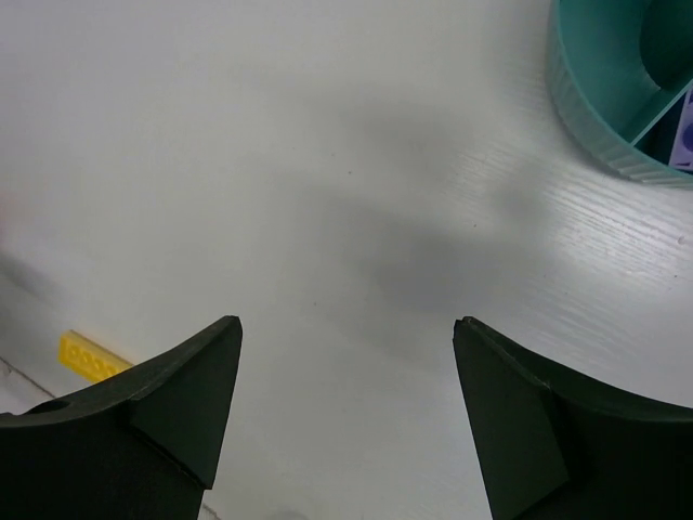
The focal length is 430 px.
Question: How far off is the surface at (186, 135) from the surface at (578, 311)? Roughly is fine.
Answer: Close to 31 cm.

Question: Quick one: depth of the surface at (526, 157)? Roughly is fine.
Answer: The surface at (526, 157) sits about 25 cm away.

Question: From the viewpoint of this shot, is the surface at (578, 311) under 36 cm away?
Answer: Yes.

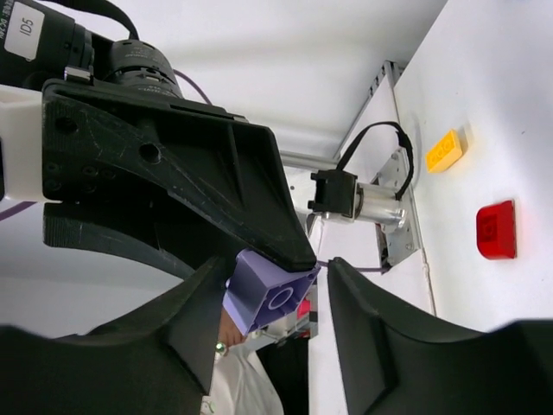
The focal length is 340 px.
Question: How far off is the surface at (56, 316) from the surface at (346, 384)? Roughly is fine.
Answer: Close to 209 cm.

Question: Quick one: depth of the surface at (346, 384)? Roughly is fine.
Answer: The surface at (346, 384) sits about 10 cm away.

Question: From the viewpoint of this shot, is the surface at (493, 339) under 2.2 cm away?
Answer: No.

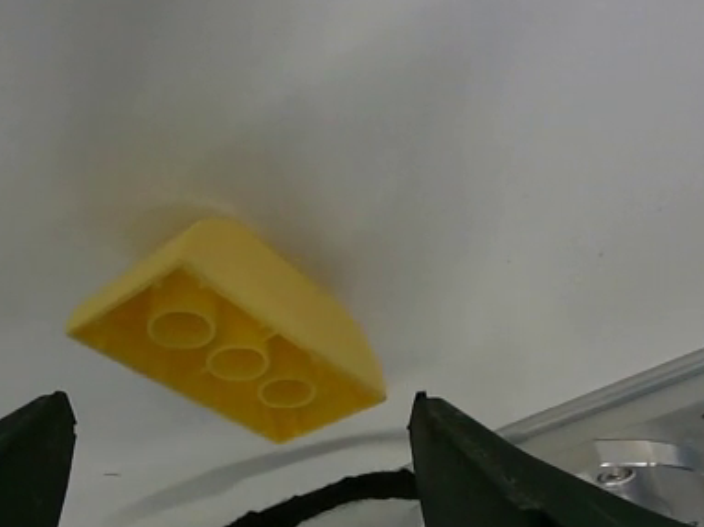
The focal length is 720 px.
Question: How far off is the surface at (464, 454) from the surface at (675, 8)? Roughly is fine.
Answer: Close to 8 cm.

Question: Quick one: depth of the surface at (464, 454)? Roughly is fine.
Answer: The surface at (464, 454) sits about 11 cm away.

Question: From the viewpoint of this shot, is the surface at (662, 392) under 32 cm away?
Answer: Yes.

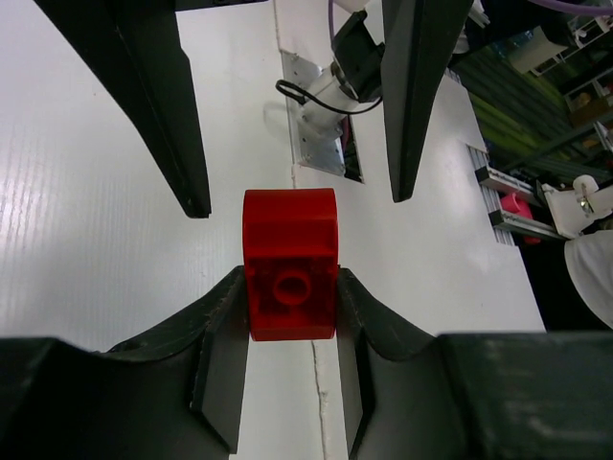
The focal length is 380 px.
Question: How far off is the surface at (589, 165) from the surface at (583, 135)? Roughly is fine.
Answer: Close to 34 cm.

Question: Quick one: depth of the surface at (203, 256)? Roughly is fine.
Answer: The surface at (203, 256) sits about 37 cm away.

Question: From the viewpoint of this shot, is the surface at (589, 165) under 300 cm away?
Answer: No.

